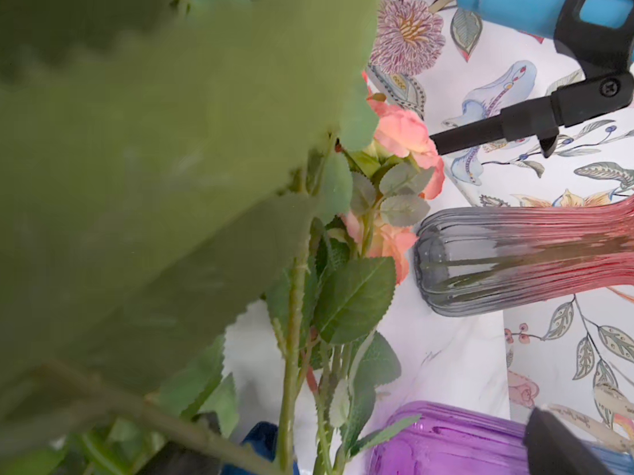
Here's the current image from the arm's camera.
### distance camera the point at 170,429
about 83 mm

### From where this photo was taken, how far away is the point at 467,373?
about 439 mm

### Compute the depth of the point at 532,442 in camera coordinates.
about 89 mm

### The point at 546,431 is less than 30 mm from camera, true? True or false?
false

